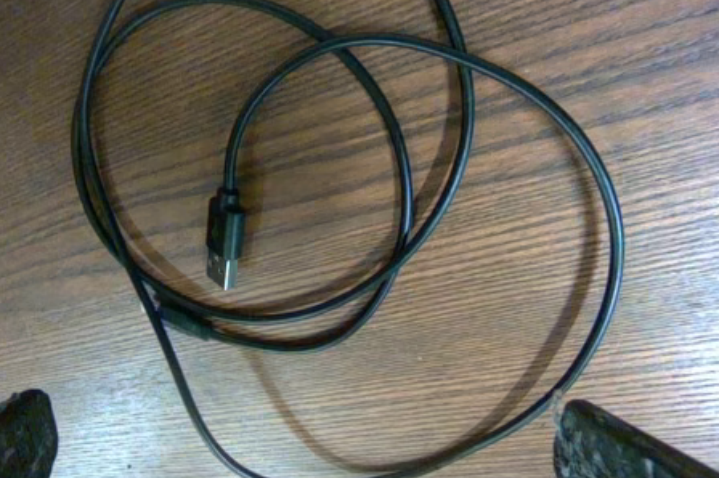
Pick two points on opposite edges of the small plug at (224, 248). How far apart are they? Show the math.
Physical size ≈ 3.4 cm
Edges: (222, 287), (227, 191)
Size in the image = √((227 - 222)² + (287 - 191)²) = 96 px
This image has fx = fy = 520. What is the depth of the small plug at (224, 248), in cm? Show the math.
Depth = focal length × physical size / size in the image = 520 × 3.4 / 96 = 18.4 cm
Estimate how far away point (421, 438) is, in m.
0.185
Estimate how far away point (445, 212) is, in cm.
15.4
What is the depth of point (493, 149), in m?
0.149
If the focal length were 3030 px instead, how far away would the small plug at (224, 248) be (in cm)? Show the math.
Depth = focal length × physical size / size in the image = 3030 × 3.4 / 96 = 107.3 cm
